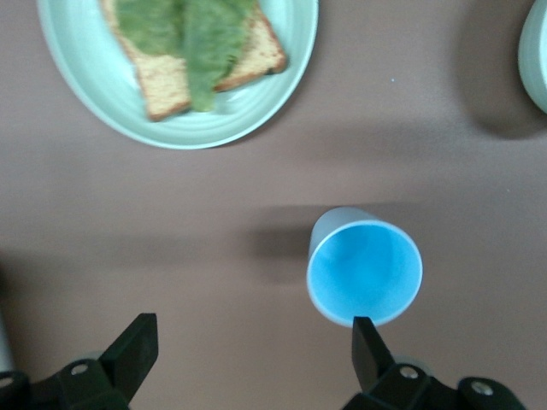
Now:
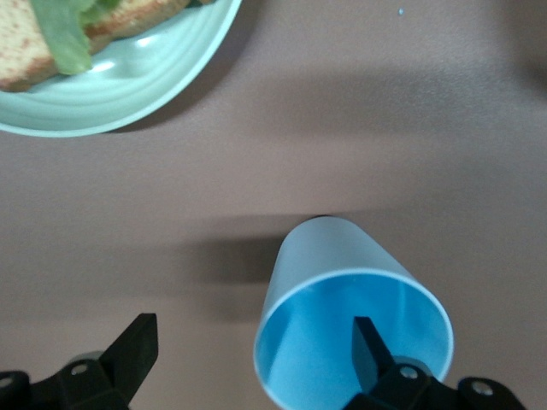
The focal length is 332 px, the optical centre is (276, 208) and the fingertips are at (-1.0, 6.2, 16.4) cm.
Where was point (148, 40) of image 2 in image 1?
[238, 92]
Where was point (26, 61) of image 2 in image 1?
[172, 104]
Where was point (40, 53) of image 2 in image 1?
[180, 100]
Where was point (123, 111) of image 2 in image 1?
[220, 135]
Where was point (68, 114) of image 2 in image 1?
[185, 135]
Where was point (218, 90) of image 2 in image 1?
[278, 123]
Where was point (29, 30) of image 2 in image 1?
[176, 87]
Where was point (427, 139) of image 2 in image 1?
[409, 160]
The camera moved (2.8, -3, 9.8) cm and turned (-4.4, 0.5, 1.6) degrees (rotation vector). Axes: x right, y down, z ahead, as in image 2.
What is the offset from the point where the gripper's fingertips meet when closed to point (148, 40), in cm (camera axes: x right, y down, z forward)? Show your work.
Same point in image 1: (238, 92)
Lens distortion: small
Without the rotation = (238, 92) rotated by (4.4, -0.5, -1.6) degrees = (230, 64)
Shift in x = 230 - 148 = 82 px
Pixels from centre = 230 - 276 = -46 px
Depth = (focal length * move right - pixels from centre * move ahead) / shift = (332 * 2.8 - (-46) * 9.8) / 82 = (929.6 - (-450.8)) / 82 = 1380.4 / 82 = 16.8 cm
Right of the camera = (x - centre x) * depth / focal length = (148 - 276) * 16.8 / 332 = -6.5 cm
Down from the camera = (y - centre y) * depth / focal length = (40 - 208) * 16.8 / 332 = -8.5 cm
From the fingertips = (right, down, depth) - fingertips = (-6.5, -8.5, 16.8) - (-1.0, 6.2, 16.4) = (-5.5, -14.7, 0.4) cm
Between the fingers? no
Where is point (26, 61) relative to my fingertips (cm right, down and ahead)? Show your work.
Same point in image 1: (172, 104)
Lens distortion: small
Without the rotation = (172, 104) rotated by (4.4, -0.5, -1.6) degrees = (163, 78)
Shift in x = 163 - 26 = 137 px
Pixels from centre = 163 - 276 = -113 px
Depth = (focal length * move right - pixels from centre * move ahead) / shift = (332 * 2.8 - (-113) * 9.8) / 137 = (929.6 - (-1107.4)) / 137 = 2037 / 137 = 14.9 cm
Right of the camera = (x - centre x) * depth / focal length = (26 - 276) * 14.9 / 332 = -11.2 cm
Down from the camera = (y - centre y) * depth / focal length = (61 - 208) * 14.9 / 332 = -6.6 cm
From the fingertips = (right, down, depth) - fingertips = (-11.2, -6.6, 14.9) - (-1.0, 6.2, 16.4) = (-10.2, -12.8, -1.5) cm
Between the fingers? no
